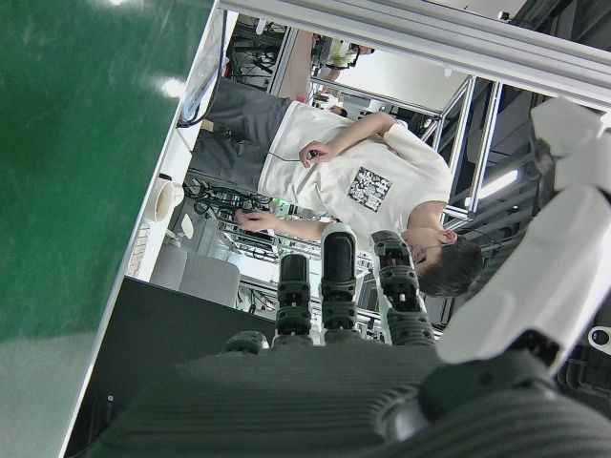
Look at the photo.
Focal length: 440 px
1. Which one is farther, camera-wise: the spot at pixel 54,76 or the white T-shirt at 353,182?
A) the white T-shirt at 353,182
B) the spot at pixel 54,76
A
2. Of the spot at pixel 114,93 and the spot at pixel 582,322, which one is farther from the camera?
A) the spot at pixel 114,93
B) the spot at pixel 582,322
A
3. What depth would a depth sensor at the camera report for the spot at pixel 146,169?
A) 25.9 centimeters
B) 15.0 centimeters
A
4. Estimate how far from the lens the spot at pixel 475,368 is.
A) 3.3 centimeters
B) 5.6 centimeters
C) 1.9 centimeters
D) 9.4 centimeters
D
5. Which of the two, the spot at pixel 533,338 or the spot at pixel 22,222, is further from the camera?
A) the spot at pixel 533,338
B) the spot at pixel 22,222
B
